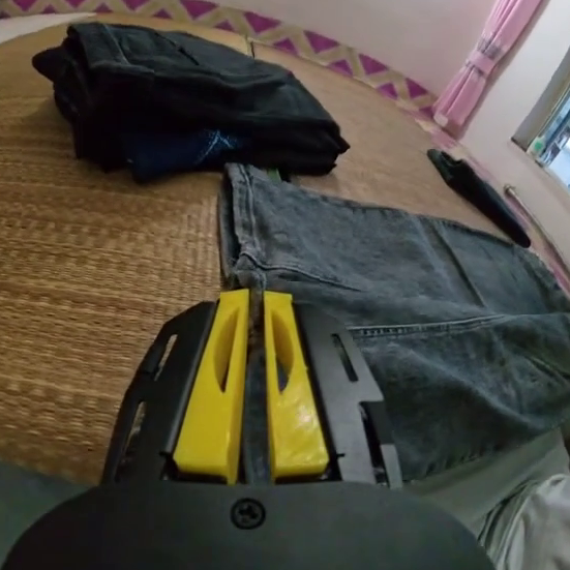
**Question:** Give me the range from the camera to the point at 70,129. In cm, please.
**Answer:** ~27.6cm

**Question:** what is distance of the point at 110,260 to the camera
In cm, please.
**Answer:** ~19.6cm

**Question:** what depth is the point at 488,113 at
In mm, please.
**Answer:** ~1534mm

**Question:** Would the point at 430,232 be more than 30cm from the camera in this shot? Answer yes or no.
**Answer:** yes

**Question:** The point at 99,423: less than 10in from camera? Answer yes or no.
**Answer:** yes

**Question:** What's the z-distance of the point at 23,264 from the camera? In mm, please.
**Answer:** ~161mm

